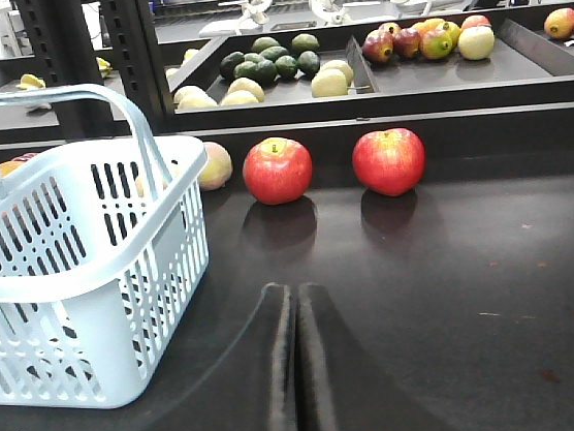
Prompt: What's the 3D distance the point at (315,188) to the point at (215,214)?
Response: 15.3cm

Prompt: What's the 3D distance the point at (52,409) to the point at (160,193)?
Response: 20.5cm

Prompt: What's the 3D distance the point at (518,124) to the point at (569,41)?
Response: 71.8cm

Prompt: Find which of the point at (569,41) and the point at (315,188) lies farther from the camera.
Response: the point at (569,41)

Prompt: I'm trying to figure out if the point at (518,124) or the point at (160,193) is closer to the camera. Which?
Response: the point at (160,193)

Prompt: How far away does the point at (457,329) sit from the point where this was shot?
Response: 47.1cm

